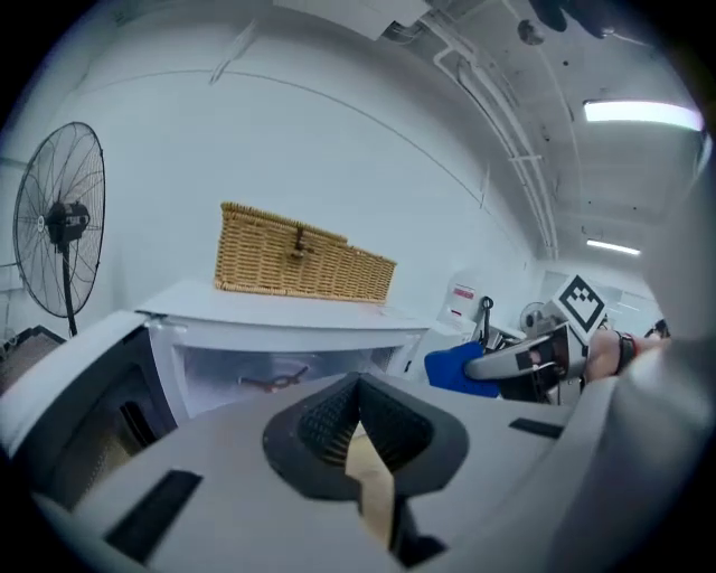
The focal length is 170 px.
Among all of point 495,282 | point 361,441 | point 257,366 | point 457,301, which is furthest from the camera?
point 495,282

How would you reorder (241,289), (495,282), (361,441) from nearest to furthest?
(241,289), (361,441), (495,282)

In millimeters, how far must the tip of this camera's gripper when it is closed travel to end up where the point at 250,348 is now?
110

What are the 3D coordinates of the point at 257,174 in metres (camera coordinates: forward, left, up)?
(0.762, 0.560, 0.649)

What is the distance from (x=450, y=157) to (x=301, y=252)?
1960 mm

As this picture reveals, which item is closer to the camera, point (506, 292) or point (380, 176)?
point (380, 176)

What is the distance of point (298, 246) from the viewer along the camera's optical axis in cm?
21.2

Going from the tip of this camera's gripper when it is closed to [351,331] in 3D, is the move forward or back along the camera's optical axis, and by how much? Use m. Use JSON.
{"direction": "forward", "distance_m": 0.077}

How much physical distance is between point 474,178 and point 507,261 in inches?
58.31

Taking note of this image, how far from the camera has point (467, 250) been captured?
1.624 m

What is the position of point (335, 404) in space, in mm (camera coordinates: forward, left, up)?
(78, 12, -61)

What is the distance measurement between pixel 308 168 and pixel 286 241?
97.0 centimetres

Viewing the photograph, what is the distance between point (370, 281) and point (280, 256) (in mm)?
167

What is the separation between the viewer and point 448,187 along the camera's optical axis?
4.451 ft

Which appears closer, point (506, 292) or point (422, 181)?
point (422, 181)

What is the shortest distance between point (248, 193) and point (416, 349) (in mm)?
1071

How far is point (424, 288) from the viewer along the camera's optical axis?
1.456 meters

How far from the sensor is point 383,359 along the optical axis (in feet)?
0.922

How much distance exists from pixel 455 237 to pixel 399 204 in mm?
748

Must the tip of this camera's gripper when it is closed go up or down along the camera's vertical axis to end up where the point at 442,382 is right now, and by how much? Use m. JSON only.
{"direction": "down", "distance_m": 0.058}

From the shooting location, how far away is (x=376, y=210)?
43.92 inches

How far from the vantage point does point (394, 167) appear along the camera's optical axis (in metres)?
1.102

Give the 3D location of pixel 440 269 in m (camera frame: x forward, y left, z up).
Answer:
(1.491, -0.780, 0.188)

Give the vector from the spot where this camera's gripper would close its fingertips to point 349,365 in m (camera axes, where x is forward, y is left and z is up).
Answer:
(0.254, 0.026, -0.120)

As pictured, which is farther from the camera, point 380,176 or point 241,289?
point 380,176

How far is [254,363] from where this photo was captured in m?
0.344

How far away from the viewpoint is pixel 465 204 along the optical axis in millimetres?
1502
